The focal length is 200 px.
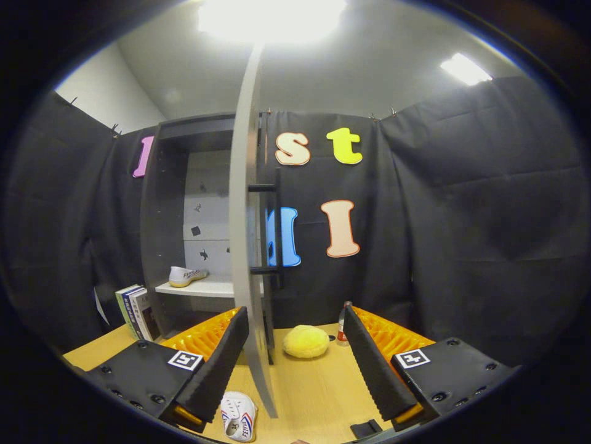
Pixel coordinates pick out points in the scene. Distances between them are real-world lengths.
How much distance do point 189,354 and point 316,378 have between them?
58.2cm

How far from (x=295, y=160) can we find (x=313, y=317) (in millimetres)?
799

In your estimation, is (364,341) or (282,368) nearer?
(364,341)

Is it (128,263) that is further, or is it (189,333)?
(128,263)

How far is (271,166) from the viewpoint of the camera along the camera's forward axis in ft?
2.623

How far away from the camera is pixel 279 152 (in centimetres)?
82.4

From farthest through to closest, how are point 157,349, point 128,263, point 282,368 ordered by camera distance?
point 128,263 > point 282,368 > point 157,349

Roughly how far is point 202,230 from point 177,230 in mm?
95

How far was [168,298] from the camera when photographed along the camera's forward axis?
0.529 metres

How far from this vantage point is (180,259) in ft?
2.070

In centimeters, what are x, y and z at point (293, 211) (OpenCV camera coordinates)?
(-0.6, -5.1, 82.6)

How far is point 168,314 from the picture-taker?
1.650 ft

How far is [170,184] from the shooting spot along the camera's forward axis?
592 mm

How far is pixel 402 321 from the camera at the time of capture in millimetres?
828

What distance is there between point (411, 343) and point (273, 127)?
3.115 feet

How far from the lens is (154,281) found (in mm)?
479

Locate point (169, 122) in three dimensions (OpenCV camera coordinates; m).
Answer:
(-0.414, -0.380, 0.490)
